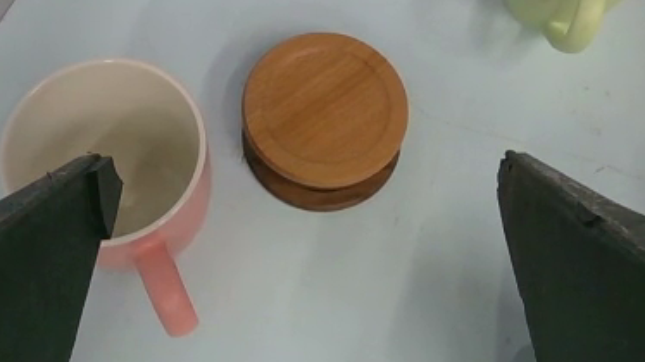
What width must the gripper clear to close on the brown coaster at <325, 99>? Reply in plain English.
That'd be about 3.4 inches.
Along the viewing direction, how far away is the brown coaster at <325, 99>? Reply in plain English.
14.4 inches.
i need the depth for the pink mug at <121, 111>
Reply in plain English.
It's about 12.4 inches away.
